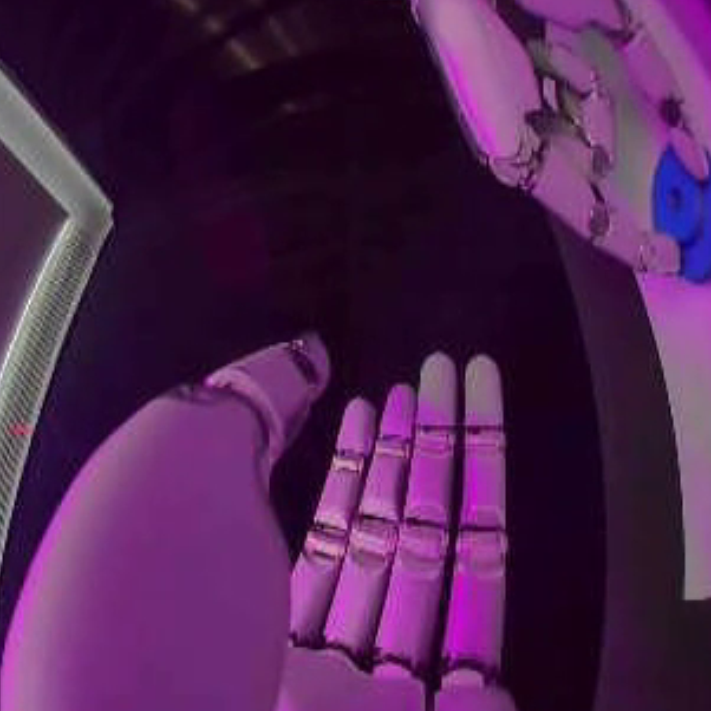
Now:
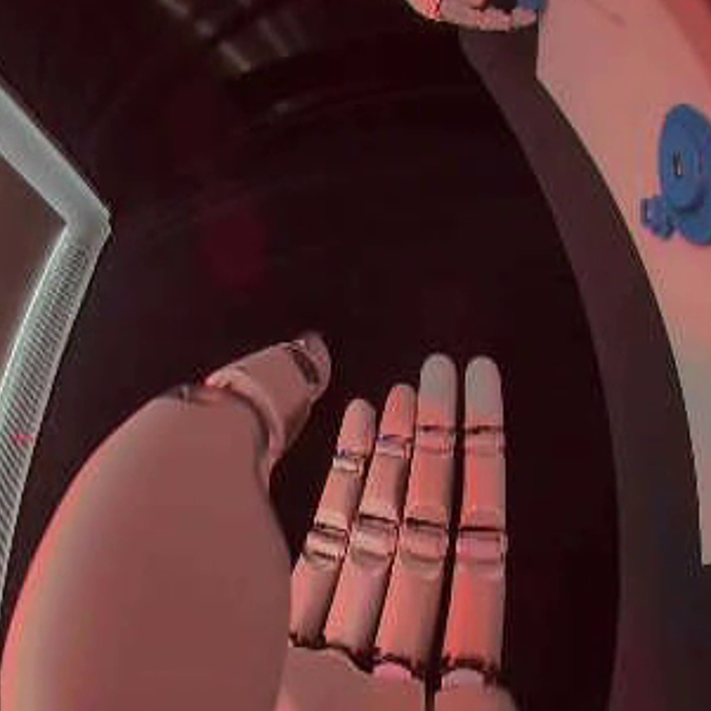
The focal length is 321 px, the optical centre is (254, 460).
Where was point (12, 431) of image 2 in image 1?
[10, 423]
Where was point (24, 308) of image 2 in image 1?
[25, 300]
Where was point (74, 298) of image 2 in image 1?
[74, 292]
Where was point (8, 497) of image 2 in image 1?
[3, 490]
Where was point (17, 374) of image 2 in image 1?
[16, 366]
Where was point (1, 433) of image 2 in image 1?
out of view
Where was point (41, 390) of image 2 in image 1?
[40, 383]
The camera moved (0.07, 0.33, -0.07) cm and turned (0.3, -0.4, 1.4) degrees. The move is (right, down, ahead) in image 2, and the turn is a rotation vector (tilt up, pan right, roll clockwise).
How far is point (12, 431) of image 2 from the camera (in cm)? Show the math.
Same point in image 1: (10, 423)
Lens distortion: too large to triangulate
Depth ≈ 125.2 cm
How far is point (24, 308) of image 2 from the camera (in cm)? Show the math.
Same point in image 1: (25, 300)
Lens distortion: too large to triangulate
Depth ≈ 125.2 cm
